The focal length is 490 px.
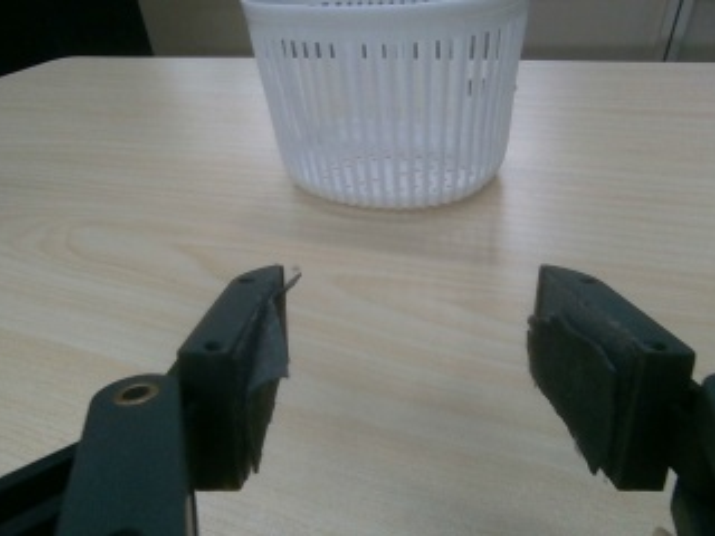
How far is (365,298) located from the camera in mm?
200

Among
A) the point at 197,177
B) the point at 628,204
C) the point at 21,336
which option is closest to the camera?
the point at 21,336

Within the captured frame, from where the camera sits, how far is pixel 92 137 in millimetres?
374

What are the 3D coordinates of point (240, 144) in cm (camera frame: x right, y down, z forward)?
(-8.1, -8.6, 33.8)

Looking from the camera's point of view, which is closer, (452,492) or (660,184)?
(452,492)

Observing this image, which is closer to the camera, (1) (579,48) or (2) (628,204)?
(2) (628,204)

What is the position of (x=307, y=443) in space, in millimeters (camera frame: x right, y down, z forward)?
(-15, 54, 149)

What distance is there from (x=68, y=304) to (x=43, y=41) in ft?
4.694

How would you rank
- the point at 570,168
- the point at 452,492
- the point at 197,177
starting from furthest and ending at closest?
the point at 197,177, the point at 570,168, the point at 452,492

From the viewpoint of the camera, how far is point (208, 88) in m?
0.451

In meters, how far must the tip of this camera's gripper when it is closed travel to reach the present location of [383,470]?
0.059

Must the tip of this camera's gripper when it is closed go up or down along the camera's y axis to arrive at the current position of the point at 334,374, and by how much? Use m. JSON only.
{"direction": "down", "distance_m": 0.030}

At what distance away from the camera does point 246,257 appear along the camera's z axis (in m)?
0.229

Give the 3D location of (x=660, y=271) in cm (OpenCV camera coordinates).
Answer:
(12.5, 0.1, 19.7)

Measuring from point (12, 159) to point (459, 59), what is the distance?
0.328m

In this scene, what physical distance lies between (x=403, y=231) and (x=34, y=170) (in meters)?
0.265

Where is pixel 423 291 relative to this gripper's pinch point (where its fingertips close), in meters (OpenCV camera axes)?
(0.016, 0.003, 0.088)

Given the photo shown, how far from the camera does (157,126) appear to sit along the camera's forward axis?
380 mm

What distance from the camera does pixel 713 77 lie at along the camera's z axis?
1.219ft

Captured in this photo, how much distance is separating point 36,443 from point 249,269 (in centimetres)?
10.2

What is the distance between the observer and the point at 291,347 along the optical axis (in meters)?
0.181

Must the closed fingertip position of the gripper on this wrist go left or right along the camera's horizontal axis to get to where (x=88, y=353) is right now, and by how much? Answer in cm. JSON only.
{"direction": "left", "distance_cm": 11.4}

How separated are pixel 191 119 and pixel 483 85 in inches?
10.16

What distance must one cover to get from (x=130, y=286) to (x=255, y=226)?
66 mm

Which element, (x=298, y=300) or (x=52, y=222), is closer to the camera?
(x=298, y=300)

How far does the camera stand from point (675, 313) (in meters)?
0.177

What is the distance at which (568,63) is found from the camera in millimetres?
422
